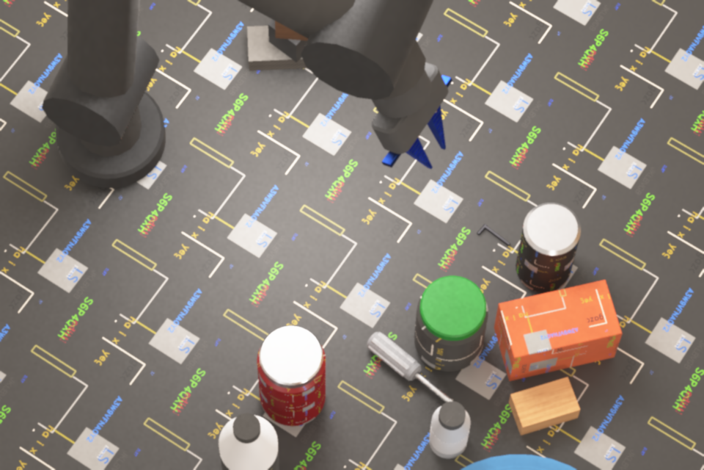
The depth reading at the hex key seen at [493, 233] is 2.71 metres.
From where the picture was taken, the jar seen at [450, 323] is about 2.55 metres away.
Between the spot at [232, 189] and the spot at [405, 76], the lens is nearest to the spot at [405, 76].
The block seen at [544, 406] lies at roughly 2.60 metres from the camera.
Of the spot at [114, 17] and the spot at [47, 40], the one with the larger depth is the spot at [47, 40].
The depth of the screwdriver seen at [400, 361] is 2.62 metres.
